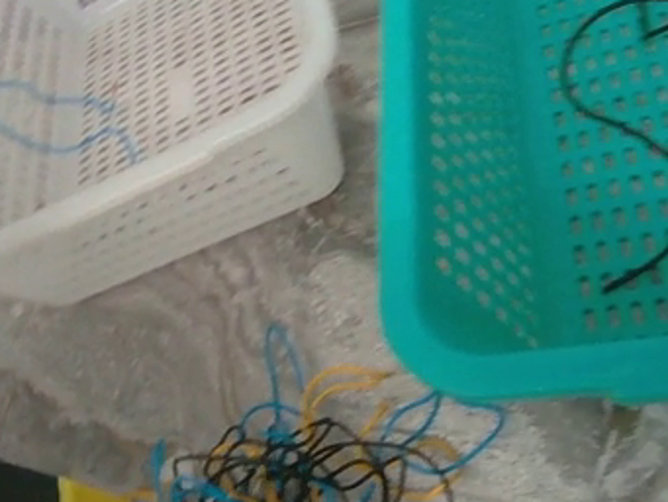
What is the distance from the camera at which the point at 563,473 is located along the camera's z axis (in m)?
0.29

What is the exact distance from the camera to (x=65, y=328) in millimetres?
444

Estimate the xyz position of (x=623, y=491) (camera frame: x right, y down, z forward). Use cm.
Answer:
(10.3, 8.6, 28.1)

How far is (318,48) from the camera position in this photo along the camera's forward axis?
0.31m

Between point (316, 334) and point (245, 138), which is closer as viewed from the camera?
point (245, 138)

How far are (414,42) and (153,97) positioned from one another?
0.27 meters

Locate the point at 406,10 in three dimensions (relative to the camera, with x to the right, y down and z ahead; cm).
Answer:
(2.8, -9.3, 29.9)

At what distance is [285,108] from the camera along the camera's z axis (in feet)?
0.99

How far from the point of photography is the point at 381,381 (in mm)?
343

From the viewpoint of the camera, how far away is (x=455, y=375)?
8.43 inches

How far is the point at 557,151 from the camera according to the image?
0.36 metres

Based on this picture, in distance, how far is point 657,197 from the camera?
328mm

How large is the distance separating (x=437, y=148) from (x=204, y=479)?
7.29 inches

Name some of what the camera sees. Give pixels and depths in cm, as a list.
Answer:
- teal basket (592, 357): 20.1 cm
- white basket (140, 238): 38.3 cm

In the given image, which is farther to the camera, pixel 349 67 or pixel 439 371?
pixel 349 67

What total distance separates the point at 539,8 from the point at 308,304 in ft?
0.66

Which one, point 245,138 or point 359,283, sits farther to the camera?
point 359,283

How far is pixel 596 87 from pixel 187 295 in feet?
0.77
